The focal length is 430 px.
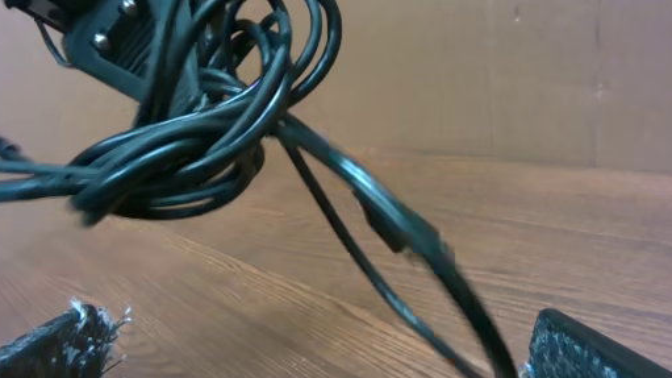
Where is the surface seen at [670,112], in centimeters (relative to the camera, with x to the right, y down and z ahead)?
(41.4, -9.5, 53.1)

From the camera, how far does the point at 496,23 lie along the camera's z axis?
60.4 centimetres

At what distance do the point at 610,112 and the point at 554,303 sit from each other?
0.298 meters

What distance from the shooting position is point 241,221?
0.730 meters

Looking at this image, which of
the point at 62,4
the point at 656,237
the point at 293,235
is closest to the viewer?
the point at 62,4

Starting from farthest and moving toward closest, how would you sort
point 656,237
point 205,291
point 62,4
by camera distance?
point 205,291 > point 656,237 > point 62,4

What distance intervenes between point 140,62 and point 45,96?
0.810 meters

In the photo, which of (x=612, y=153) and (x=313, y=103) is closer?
(x=612, y=153)

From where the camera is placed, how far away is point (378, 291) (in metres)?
0.489

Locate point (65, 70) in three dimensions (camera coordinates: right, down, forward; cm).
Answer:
(-55.4, -24.2, 84.3)

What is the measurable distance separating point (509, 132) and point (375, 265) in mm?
316

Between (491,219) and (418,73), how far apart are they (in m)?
0.286

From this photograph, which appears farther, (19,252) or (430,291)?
(19,252)

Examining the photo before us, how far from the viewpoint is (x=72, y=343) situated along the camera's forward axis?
79 millimetres

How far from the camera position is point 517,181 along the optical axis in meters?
0.637

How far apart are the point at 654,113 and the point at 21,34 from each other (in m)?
1.042

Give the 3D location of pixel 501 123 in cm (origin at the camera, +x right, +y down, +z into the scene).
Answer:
(26.1, -10.4, 67.6)

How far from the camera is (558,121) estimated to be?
621mm

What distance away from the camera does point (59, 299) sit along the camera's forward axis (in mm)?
653

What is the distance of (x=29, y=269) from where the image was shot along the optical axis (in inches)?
30.09

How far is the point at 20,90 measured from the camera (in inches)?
31.08

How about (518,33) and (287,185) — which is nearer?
(518,33)

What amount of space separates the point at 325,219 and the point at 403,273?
0.185m
